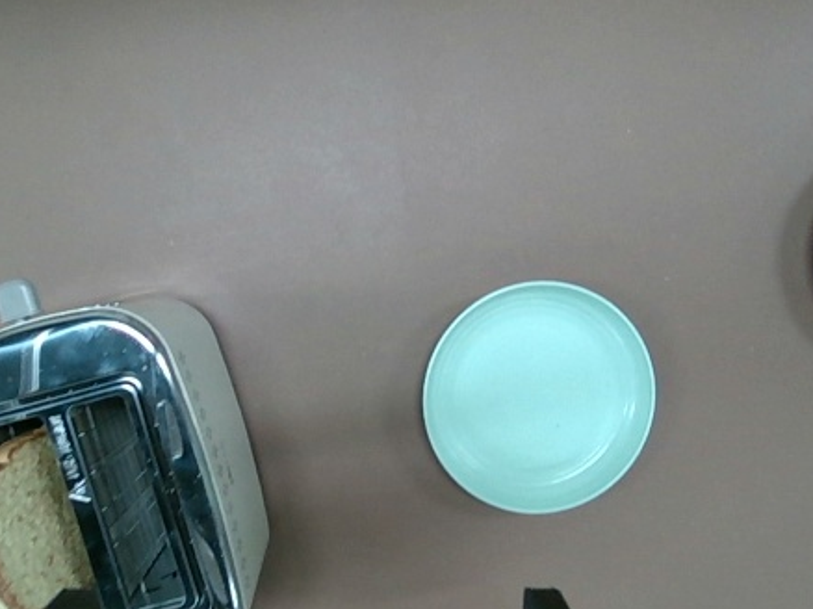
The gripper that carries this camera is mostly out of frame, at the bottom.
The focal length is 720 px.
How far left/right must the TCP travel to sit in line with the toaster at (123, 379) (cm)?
Roughly 13.2 cm to the left.
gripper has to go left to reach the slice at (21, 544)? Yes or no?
yes
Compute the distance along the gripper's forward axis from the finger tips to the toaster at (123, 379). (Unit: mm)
Looks like 272 mm.
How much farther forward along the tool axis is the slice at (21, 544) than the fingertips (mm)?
Around 244 mm to go.
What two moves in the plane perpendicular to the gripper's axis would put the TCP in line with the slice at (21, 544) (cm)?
Shift 18.6 cm to the left and 8.4 cm down.
